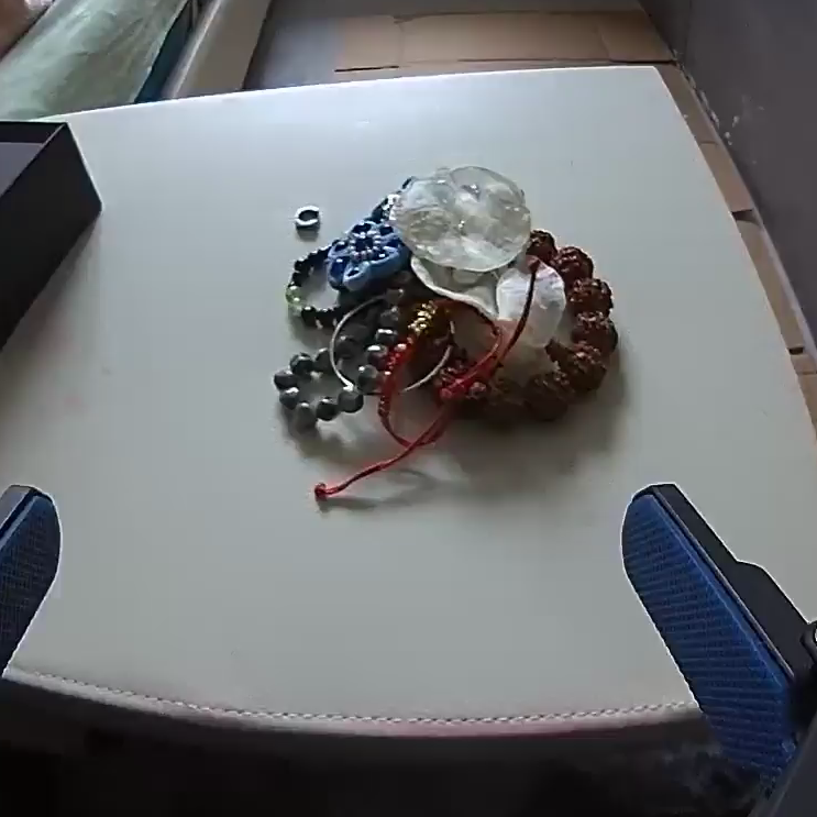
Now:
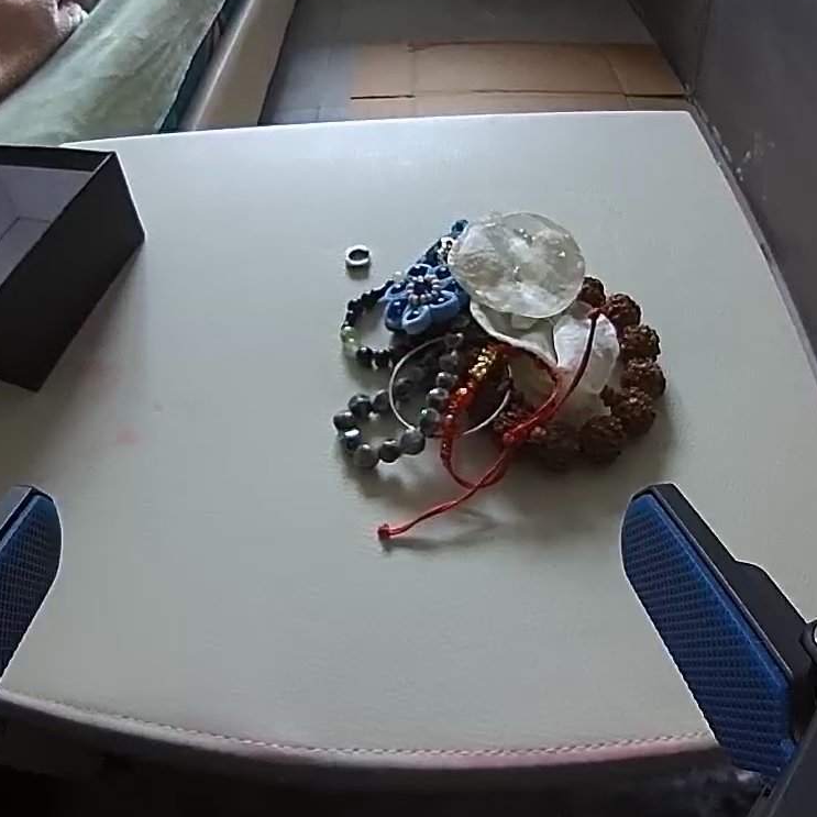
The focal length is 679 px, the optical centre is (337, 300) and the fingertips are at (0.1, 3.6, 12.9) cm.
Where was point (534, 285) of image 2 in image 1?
[479, 239]
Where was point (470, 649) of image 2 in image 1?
[406, 612]
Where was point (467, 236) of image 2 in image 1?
[411, 192]
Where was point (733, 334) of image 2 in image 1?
[695, 289]
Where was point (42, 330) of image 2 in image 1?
out of view
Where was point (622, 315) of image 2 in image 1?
[573, 268]
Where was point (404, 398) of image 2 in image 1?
[346, 356]
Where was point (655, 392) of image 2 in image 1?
[606, 346]
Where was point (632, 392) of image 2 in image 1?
[580, 346]
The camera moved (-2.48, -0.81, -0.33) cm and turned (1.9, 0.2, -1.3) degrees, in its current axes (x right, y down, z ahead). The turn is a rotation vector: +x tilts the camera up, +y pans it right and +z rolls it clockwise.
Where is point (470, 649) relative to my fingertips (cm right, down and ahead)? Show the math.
In image 1: (406, 612)
Lens distortion: too large to triangulate
Estimated depth ≈ 20.1 cm
Right of the camera ≈ 4.4 cm
Down from the camera ≈ 11.6 cm
From the fingertips = (right, down, depth) - fingertips = (4.4, 11.6, 20.1) - (0.1, 3.6, 12.9) = (4.3, 8.0, 7.2) cm
Would the fingertips close on that exact spot? no
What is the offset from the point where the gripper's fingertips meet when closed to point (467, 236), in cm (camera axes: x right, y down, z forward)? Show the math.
In image 1: (411, 192)
Lens distortion: small
With the camera's turn undone = (411, 192) rotated by (-1.9, -0.2, 1.3) degrees = (410, 217)
Shift in x = 410 - 467 = -57 px
Pixels from centre = 410 - 337 = 73 px
Depth = (focal length * move right - pixels from centre * move ahead) / shift = (679 * (-2.48) - 73 * (-0.33)) / (-57) = (-1683.92 - (-24.09)) / (-57) = -1659.83 / (-57) = 29.1 cm
Right of the camera = (x - centre x) * depth / focal length = (467 - 337) * 29.1 / 679 = 5.6 cm
Down from the camera = (y - centre y) * depth / focal length = (236 - 300) * 29.1 / 679 = -2.7 cm
From the fingertips = (right, down, depth) - fingertips = (5.6, -2.7, 29.1) - (0.1, 3.6, 12.9) = (5.5, -6.3, 16.2) cm
Would the fingertips close on that exact spot? no
